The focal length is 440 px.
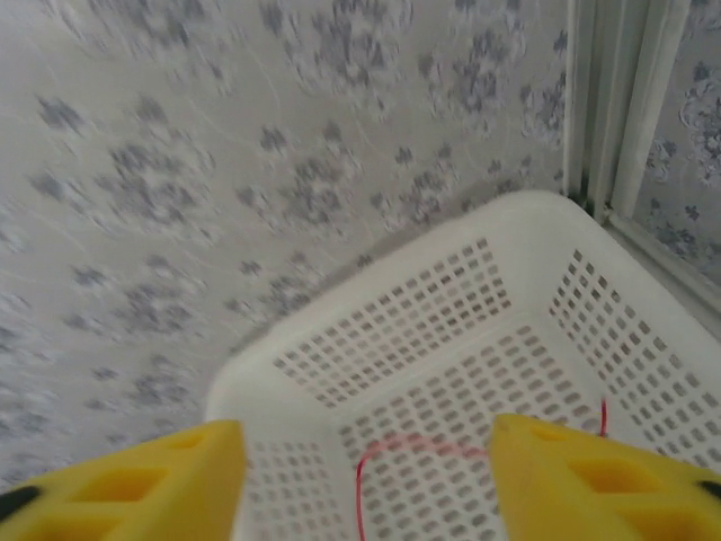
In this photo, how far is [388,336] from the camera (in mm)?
313

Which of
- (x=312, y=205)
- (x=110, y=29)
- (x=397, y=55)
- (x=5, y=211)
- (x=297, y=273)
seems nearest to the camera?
(x=110, y=29)

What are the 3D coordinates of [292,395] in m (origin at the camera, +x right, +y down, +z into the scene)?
(-0.050, 0.088, 0.314)

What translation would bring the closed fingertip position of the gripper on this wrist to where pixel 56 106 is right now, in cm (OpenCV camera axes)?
(-11.5, -9.7, 7.0)

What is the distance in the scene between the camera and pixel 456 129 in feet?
0.889

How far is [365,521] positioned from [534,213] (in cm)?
24.0

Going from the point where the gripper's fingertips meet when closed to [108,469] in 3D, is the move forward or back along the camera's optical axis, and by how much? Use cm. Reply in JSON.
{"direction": "back", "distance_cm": 2.2}

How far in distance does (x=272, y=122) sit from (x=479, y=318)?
0.682 ft

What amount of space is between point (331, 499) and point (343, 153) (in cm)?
23.2

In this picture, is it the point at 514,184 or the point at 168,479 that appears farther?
the point at 514,184

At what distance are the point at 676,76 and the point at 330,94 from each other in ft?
0.682

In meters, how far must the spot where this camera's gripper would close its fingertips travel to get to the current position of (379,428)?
0.257

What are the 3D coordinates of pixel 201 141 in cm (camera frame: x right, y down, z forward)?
(-7.3, -5.9, 20.0)

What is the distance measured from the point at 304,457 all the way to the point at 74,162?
0.759 feet

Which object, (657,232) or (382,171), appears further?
(657,232)

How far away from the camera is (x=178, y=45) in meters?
0.168

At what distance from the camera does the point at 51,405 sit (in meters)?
0.273

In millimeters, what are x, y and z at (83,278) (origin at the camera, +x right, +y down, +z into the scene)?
(-141, 4, 221)

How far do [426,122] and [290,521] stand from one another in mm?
252

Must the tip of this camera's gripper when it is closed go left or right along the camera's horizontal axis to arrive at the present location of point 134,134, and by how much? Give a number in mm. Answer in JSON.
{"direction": "left", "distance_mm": 97}

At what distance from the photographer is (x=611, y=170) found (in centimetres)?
34.6

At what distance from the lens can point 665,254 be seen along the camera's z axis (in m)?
0.368

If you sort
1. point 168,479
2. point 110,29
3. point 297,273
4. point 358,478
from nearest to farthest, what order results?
point 168,479, point 110,29, point 297,273, point 358,478

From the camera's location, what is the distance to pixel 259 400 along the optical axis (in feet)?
0.962

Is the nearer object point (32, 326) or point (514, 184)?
point (32, 326)

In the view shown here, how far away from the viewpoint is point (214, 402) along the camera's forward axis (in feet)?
0.926

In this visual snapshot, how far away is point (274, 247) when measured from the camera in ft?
0.881
